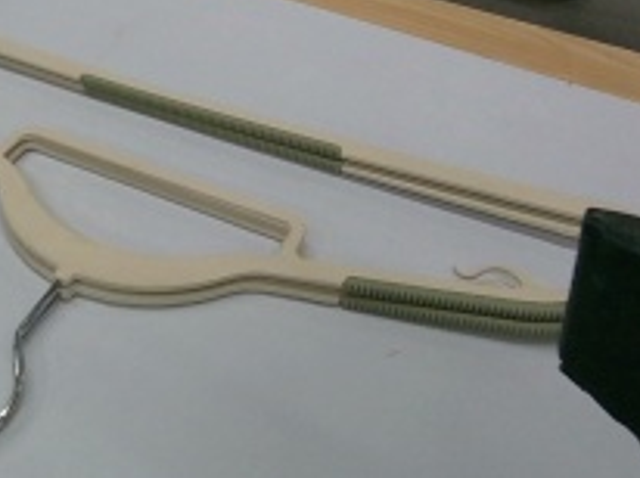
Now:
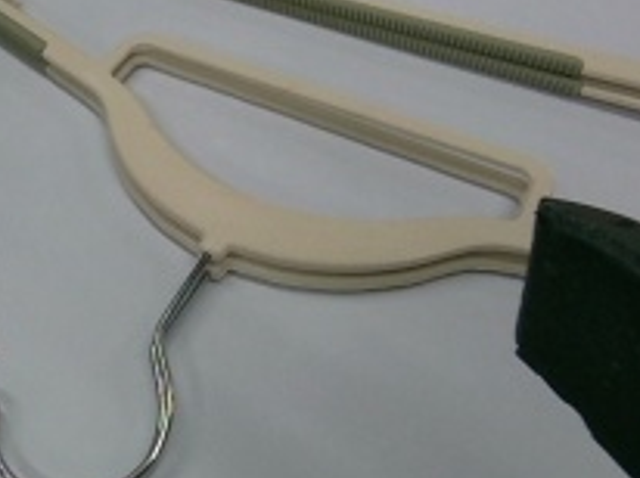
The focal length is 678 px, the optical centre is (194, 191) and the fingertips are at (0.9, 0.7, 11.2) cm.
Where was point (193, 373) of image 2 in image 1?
[42, 363]
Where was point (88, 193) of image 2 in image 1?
out of view
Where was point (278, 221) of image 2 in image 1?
[112, 258]
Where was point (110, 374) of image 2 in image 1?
out of view
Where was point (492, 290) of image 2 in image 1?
[259, 304]
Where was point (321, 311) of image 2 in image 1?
[137, 321]
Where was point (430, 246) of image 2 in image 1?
[214, 273]
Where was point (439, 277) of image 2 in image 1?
[222, 296]
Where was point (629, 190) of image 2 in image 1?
[361, 237]
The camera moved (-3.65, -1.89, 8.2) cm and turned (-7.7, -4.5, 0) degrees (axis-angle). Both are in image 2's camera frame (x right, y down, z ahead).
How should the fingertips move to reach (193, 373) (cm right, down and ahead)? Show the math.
Match in image 1: (42, 363)
Lens distortion: small
Corrected for the turn = (42, 363) rotated by (7.7, 4.5, 0) degrees = (100, 267)
Parallax in y = 267 - 373 = -106 px
Pixels from centre = 267 - 191 = 76 px
Depth = (focal length · move down - pixels from centre · move ahead) / parallax = (678 · (-1.89) - 76 · 8.2) / (-106) = (-1281.42 - 623.2) / (-106) = -1904.62 / (-106) = 18.0 cm
Right of the camera = (x - centre x) · depth / focal length = (193 - 194) · 18.0 / 678 = 0.0 cm
Down from the camera = (y - centre y) · depth / focal length = (373 - 191) · 18.0 / 678 = 4.8 cm
Offset = (right, down, depth) - fingertips = (0.0, 4.8, 18.0) - (0.9, 0.7, 11.2) = (-0.9, 4.1, 6.8) cm
Between the fingers? no
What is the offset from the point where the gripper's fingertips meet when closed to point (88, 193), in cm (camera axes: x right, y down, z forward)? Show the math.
Match in image 1: out of view, so can't triangulate
Depth by eye ≈ 22.0 cm
Right of the camera = (x - centre x) · depth / focal length = (88 - 194) · 22.0 / 678 = -3.4 cm
Down from the camera = (y - centre y) · depth / focal length = (193 - 191) · 22.0 / 678 = 0.1 cm
Offset = (right, down, depth) - fingertips = (-3.4, 0.1, 22.0) - (0.9, 0.7, 11.2) = (-4.3, -0.6, 10.8) cm
Between the fingers? no
